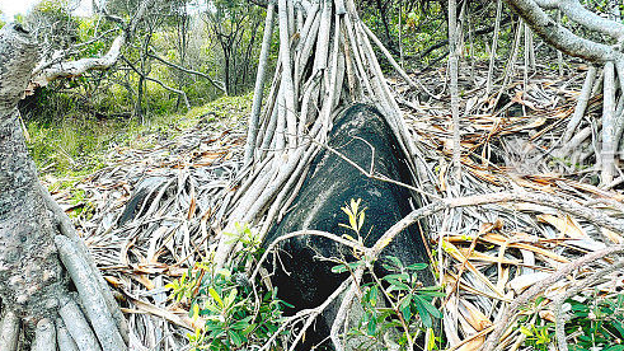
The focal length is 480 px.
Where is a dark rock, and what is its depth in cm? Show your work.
Position in the image: (331, 216)
Edges: (295, 308), (386, 122)
Span in pixels = √((386 - 295)² + (308 - 122)²) = 207 px
Real span ≈ 71.4 cm
Distance from the camera = focal length · real span / span in pixels = 480 · 71.4 / 207 = 165.6 cm
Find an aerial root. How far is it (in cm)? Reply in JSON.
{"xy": [309, 106], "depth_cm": 214.8}
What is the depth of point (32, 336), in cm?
172.2
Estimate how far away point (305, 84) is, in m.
2.219
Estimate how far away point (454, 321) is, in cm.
145.0
